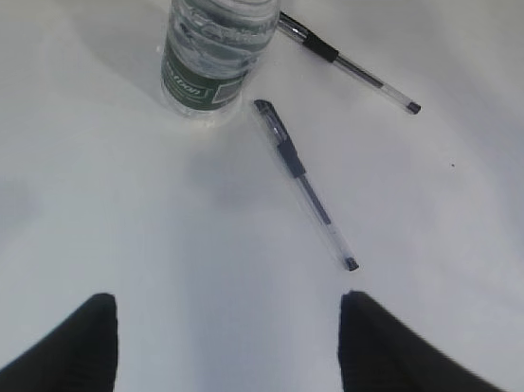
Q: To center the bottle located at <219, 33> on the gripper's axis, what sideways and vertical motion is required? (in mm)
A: left: 4, up: 68
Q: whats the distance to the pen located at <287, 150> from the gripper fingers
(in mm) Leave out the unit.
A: 255
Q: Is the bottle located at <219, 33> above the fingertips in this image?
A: yes
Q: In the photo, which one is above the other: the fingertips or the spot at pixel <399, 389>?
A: the fingertips
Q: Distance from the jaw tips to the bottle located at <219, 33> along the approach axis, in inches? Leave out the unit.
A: 6.1
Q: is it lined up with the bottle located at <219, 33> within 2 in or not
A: no
